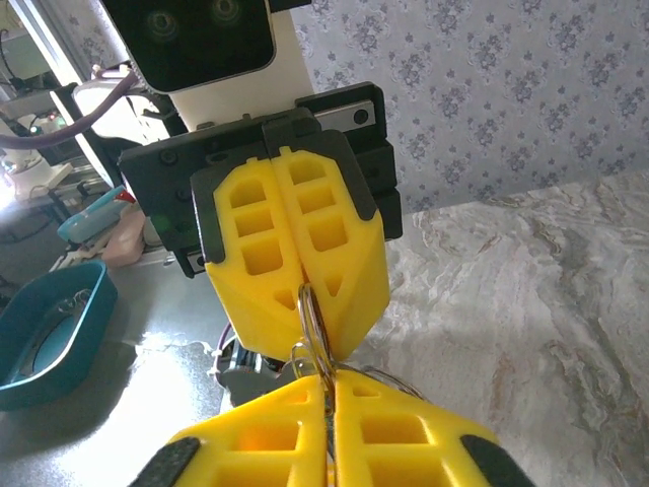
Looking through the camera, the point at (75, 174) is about 1.17 meters away.
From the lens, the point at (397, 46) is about 0.58 meters away.
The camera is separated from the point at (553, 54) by 0.59 meters.
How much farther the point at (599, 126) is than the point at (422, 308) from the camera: 0.13 meters.
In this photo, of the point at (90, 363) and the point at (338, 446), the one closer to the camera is the point at (338, 446).
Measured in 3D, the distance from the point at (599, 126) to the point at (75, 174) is 1.31 meters.
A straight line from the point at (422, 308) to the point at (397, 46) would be 0.38 meters long.
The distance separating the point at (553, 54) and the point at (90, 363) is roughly 0.83 meters.
